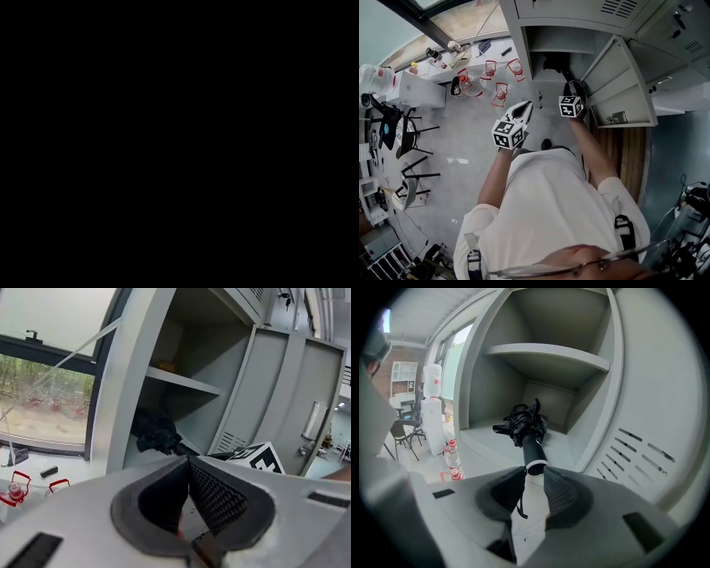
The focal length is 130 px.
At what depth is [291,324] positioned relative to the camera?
346 millimetres

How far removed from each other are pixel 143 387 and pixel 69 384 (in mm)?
541

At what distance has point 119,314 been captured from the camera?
22.54 inches

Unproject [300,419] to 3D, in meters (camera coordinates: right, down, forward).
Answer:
(0.296, -0.002, 0.251)

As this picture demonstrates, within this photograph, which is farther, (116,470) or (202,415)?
(202,415)

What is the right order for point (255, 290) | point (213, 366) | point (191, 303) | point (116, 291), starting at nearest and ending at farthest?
point (255, 290) → point (191, 303) → point (213, 366) → point (116, 291)

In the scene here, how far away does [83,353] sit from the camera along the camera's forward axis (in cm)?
64.3

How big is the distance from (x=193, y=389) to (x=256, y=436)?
27.7 centimetres

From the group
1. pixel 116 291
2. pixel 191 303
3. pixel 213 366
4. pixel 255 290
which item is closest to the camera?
pixel 255 290

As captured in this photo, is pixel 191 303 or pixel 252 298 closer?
pixel 252 298

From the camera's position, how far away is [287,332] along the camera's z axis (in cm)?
21.2

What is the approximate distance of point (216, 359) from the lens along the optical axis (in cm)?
39.2

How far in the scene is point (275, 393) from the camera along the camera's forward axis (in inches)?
10.51

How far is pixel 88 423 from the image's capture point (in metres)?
0.826

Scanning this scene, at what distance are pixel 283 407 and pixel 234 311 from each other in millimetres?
267

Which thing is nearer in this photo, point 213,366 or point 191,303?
point 191,303

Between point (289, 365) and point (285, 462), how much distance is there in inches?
9.45

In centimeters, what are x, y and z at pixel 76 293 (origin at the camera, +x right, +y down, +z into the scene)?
(-60.1, -70.9, 42.4)

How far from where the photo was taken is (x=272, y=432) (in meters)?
0.287

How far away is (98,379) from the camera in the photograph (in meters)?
0.727

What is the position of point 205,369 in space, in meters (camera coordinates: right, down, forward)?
(0.107, -0.203, 0.433)

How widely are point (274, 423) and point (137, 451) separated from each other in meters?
0.342

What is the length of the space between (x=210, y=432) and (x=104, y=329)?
1.839 feet
